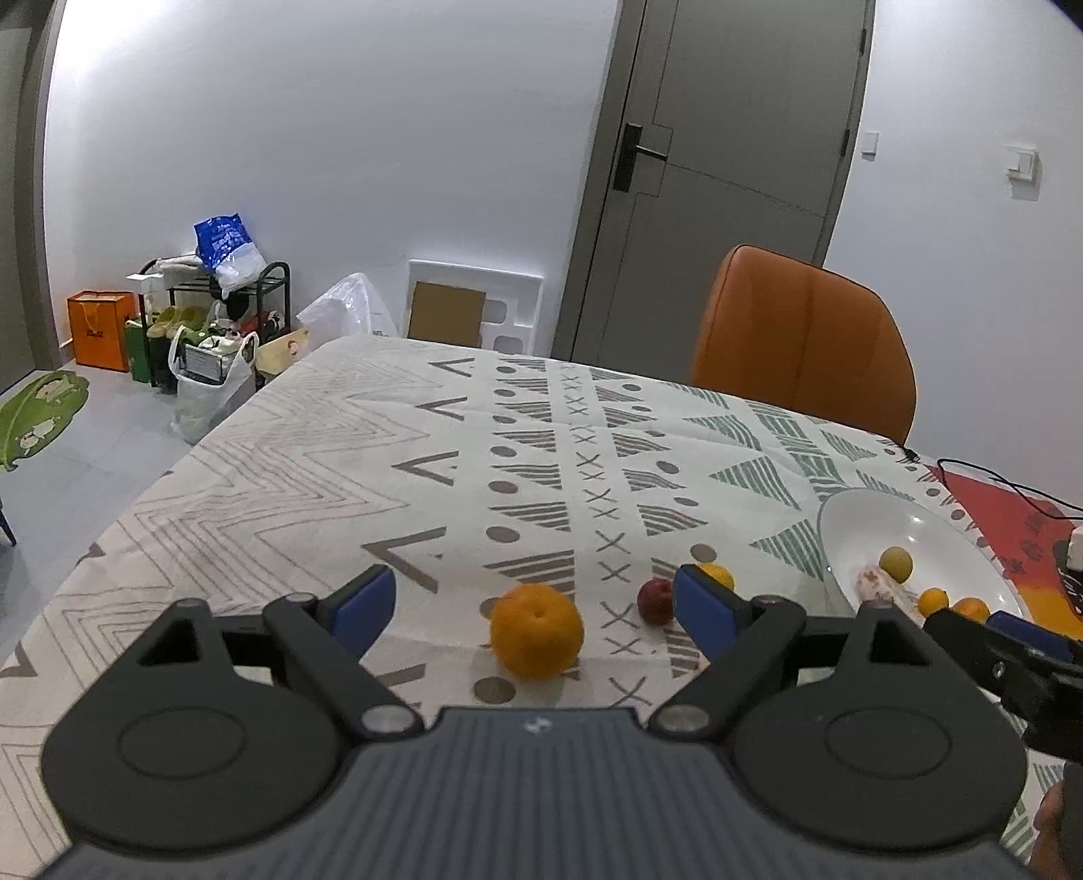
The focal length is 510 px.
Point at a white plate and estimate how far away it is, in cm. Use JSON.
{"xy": [859, 524], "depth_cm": 31.8}
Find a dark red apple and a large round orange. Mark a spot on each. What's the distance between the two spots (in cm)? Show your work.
Dark red apple: at (656, 594), depth ≈ 24.7 cm
Large round orange: at (535, 627), depth ≈ 20.2 cm
Difference in the image plane ≈ 6.2 cm
Depth difference = 24.7 - 20.2 = 4.5 cm
Distance = √(difference in the image plane² + depth difference²) = √(6.2² + 4.5²) = 7.7 cm
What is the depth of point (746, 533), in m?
0.319
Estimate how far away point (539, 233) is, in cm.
154.8
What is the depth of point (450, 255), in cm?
159.1
